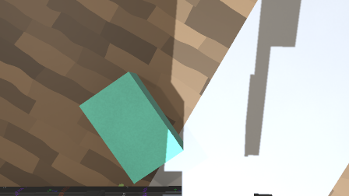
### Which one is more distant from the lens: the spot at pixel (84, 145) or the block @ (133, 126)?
spot at pixel (84, 145)

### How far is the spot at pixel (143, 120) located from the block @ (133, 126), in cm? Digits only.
0.5

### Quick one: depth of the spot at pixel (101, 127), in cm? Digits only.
13.5

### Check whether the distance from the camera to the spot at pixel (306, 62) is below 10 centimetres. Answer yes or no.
No.

